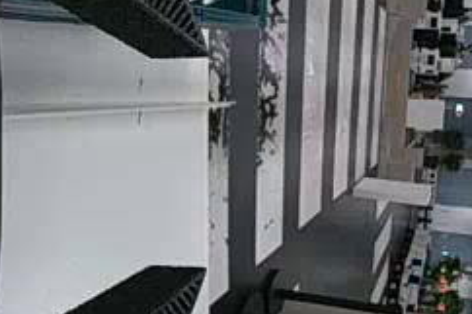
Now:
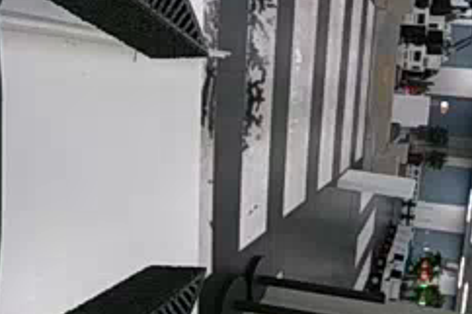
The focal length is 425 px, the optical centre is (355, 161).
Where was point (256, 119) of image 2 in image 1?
[270, 134]
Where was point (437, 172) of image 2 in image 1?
[454, 175]
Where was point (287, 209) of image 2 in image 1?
[303, 222]
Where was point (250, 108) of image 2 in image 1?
[264, 123]
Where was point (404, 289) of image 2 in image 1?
[423, 294]
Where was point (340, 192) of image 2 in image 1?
[355, 200]
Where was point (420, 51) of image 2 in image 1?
[433, 55]
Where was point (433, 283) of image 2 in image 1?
[452, 288]
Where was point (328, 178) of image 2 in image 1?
[344, 186]
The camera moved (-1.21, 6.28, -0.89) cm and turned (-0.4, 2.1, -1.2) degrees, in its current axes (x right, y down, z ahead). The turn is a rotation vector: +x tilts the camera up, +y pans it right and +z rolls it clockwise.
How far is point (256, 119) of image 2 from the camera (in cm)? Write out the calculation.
Match in image 1: (270, 134)
Lens distortion: small
Corrected for the turn = (270, 134) rotated by (0.4, -2.1, 1.2) degrees = (254, 129)
Parallax in y = 129 - 119 = 10 px
Pixels from centre = 129 - 161 = -32 px
Depth = (focal length · move down - pixels from centre · move ahead) / parallax = (425 · 6.28 - (-32) · (-0.89)) / 10 = (2669 - 28.48) / 10 = 2640.52 / 10 = 264.1 cm
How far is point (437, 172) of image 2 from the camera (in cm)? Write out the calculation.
Match in image 1: (454, 175)
Lens distortion: small
Corrected for the turn = (454, 175) rotated by (0.4, -2.1, 1.2) degrees = (437, 174)
Parallax in y = 174 - 172 = 2 px, too small to triangulate
Depth ≈ 1361.4 cm
